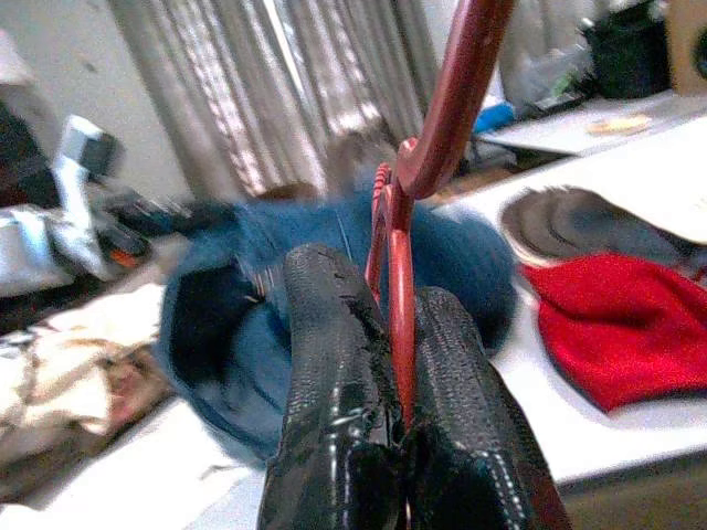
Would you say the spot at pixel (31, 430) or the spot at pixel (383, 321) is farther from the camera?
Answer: The spot at pixel (31, 430).
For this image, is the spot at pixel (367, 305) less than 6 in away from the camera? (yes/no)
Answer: Yes.
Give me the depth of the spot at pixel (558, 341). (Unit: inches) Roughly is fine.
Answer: 14 in.
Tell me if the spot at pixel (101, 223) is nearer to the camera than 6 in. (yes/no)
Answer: No.
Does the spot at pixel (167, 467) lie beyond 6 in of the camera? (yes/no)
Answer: Yes.
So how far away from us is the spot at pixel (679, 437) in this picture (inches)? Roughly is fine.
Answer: 10 in.
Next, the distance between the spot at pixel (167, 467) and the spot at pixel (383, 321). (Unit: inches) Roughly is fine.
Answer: 14 in.
